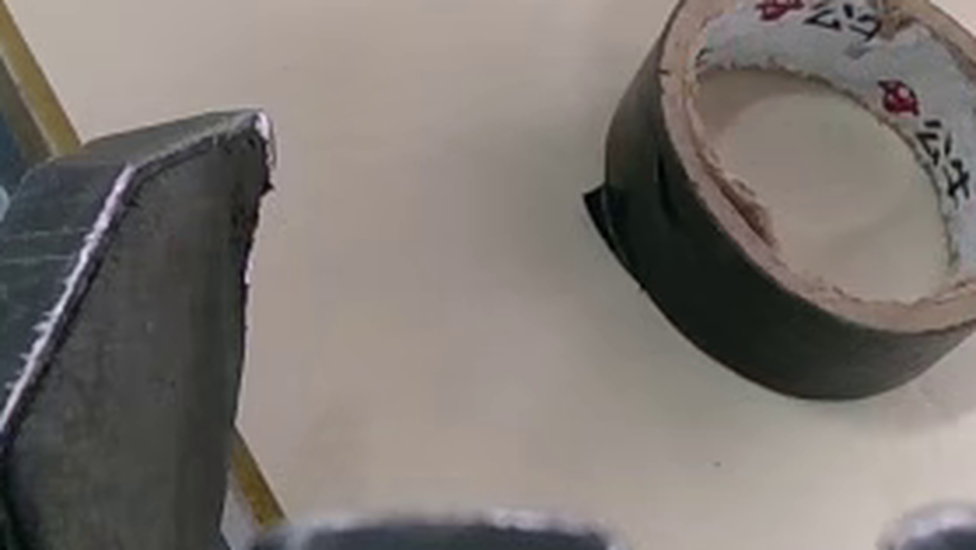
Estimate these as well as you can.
> From this photo, how wide is the tape roll?
A: 5 inches
B: 3 inches
C: 1 inch
D: 2 inches
D
> What's the depth to the tape roll?
A: 6 inches
B: 10 inches
A
